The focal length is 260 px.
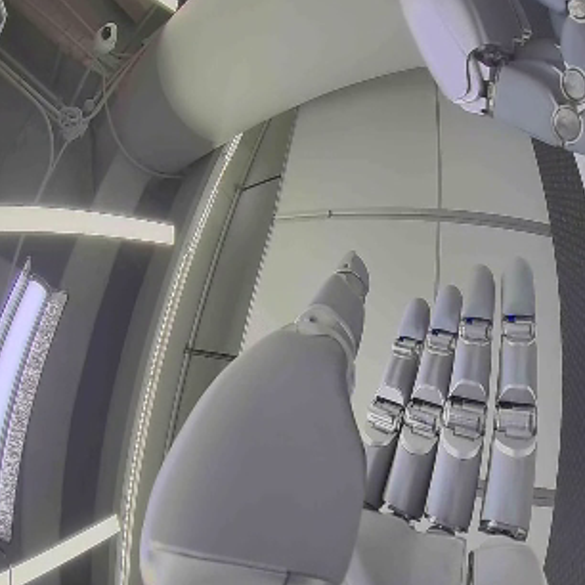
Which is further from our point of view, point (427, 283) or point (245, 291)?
point (245, 291)

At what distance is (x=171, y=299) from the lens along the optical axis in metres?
1.628

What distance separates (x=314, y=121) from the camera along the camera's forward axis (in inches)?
58.44

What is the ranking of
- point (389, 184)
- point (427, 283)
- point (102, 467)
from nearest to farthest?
point (427, 283), point (389, 184), point (102, 467)

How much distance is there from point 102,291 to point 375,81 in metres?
2.079

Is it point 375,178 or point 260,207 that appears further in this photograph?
point 260,207

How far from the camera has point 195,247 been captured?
72.80 inches

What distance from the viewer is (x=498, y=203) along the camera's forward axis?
81.3cm

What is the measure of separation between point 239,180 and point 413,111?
4.745 feet

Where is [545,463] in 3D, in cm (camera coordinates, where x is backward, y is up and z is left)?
(-49.2, -40.7, -82.5)

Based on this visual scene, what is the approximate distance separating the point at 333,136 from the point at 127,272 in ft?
5.176

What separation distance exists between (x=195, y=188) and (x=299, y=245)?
1.021 meters

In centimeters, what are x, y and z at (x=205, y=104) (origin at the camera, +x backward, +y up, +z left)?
(-144.6, 93.0, 54.1)

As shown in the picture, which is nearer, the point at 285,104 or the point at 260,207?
the point at 285,104

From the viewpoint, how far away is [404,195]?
3.419ft

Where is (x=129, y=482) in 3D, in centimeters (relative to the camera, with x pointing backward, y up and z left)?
(-128.5, -88.7, 108.0)

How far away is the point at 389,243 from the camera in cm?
101.9

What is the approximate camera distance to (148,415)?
1.462 m

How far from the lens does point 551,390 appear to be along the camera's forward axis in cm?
55.1

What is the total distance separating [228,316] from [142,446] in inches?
35.45

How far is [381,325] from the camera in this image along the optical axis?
93.5 cm

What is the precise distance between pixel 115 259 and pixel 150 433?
1028 mm

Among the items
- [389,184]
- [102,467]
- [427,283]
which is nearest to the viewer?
[427,283]
